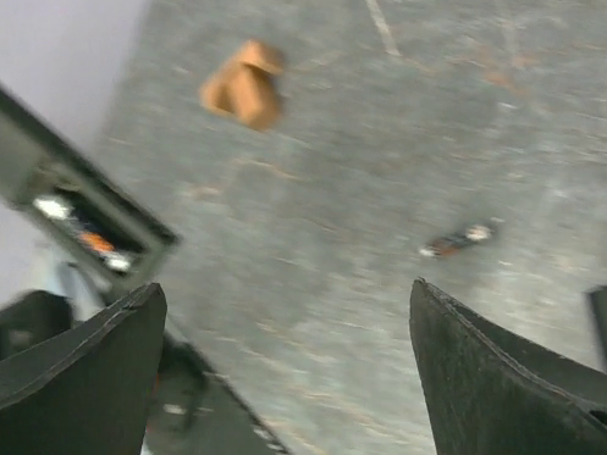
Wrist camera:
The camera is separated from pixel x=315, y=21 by 43.8 centimetres.
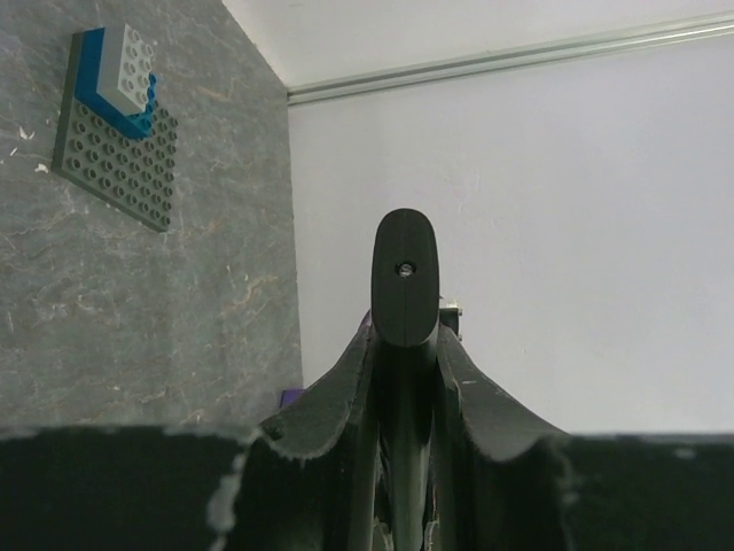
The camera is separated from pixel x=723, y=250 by 76.2 centimetres.
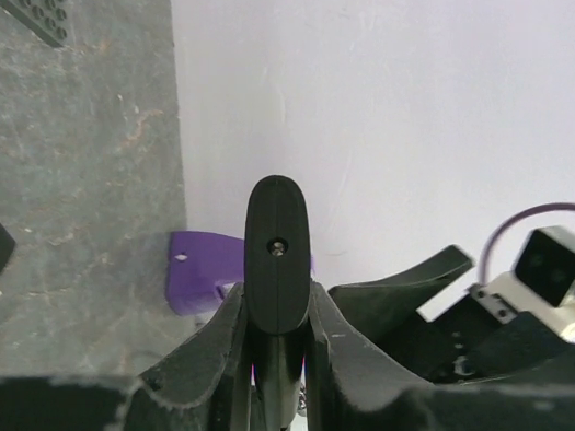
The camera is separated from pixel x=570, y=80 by 78.4 centimetres.
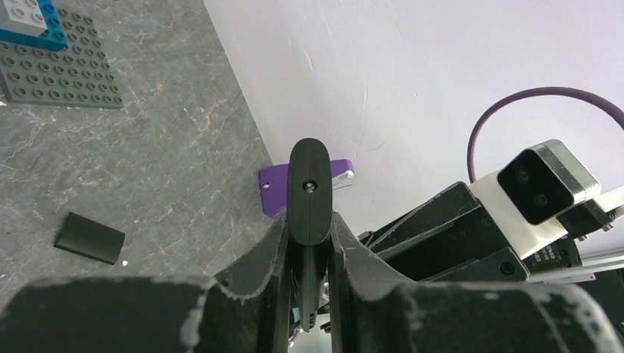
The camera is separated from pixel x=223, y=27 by 78.3 centimetres.
